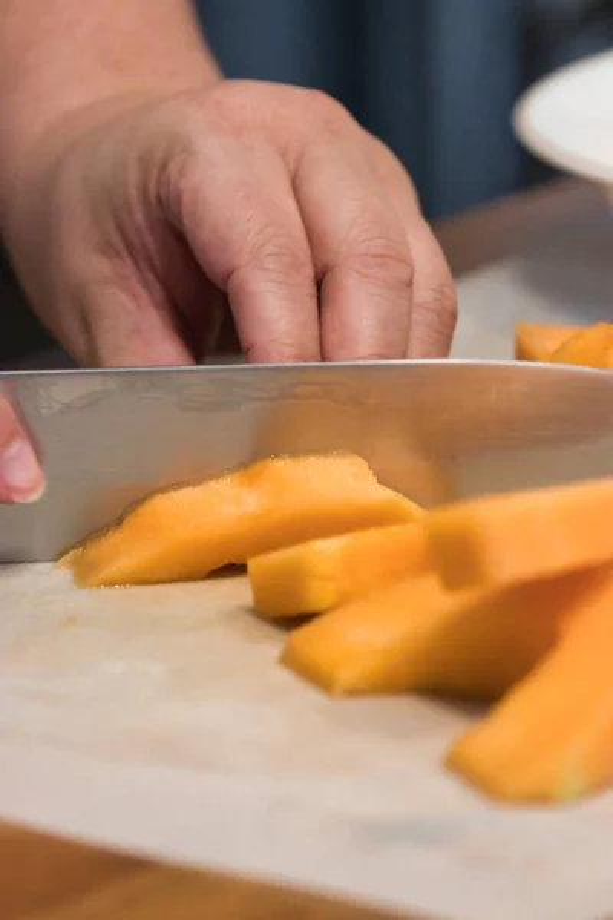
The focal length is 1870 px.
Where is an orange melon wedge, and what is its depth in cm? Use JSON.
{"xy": [238, 522], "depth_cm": 41.0}
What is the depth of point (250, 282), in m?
0.441
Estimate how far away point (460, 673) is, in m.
0.367
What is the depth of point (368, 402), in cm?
42.4
